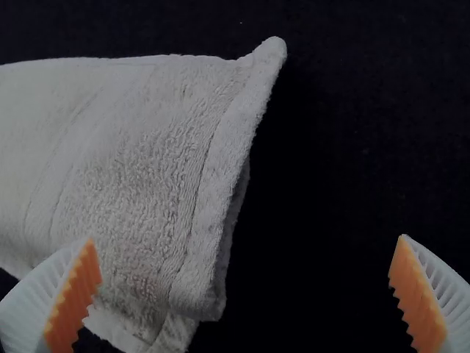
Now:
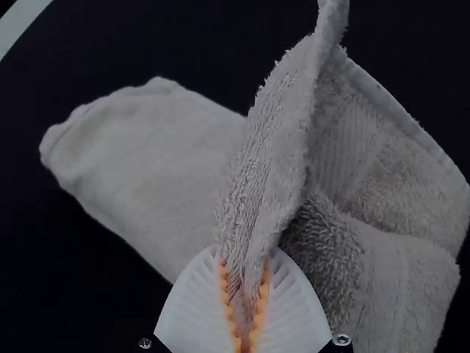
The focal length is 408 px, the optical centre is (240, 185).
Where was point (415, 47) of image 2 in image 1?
out of view
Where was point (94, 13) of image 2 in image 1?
out of view
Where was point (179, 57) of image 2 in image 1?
out of view
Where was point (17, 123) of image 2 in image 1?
out of view
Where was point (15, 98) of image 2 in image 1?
out of view
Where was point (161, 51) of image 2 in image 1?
out of view
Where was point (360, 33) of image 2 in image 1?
out of view
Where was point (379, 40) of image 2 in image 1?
out of view
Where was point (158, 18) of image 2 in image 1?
out of view
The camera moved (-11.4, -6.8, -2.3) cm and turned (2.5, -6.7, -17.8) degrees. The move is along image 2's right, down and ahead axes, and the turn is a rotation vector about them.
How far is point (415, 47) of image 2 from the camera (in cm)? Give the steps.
Same point in image 1: out of view, so can't triangulate
Depth by eye ≈ 27.7 cm
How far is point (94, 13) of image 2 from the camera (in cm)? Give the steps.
Same point in image 1: out of view, so can't triangulate
Depth by eye ≈ 44.3 cm
